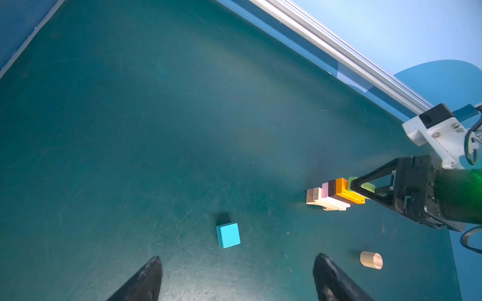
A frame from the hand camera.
(1) Is the tan short cylinder at (370, 259) most distant from the right or left edge of the photo?
Solution: left
(2) If you flipped this picture across its vertical axis, on which side of the tan short cylinder at (370, 259) would the teal cube at (228, 231) be: right or left?
Solution: right
